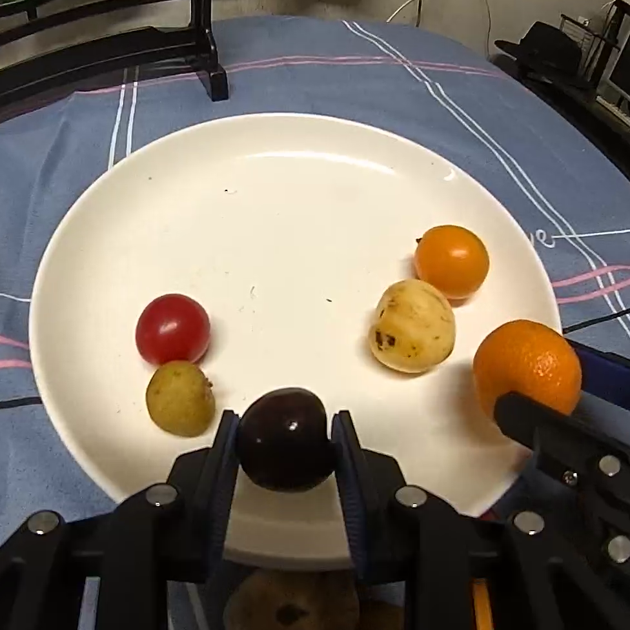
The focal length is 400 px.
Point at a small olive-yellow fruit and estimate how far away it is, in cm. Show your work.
Position in the image: (179, 397)
Opposite edges: (145, 399), (215, 399)
Apparent size = 215 - 145 = 70 px
Actual size ≈ 2.6 cm
Distance from the camera = focal length × actual size / apparent size = 400 × 2.6 / 70 = 14.9 cm
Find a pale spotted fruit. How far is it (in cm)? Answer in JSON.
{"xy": [411, 325], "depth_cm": 15.0}
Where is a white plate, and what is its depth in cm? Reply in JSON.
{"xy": [284, 201], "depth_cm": 23.1}
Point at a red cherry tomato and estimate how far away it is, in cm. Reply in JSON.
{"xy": [172, 328], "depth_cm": 14.9}
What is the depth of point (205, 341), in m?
0.159
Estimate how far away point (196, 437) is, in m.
0.150
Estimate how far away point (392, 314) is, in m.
0.155
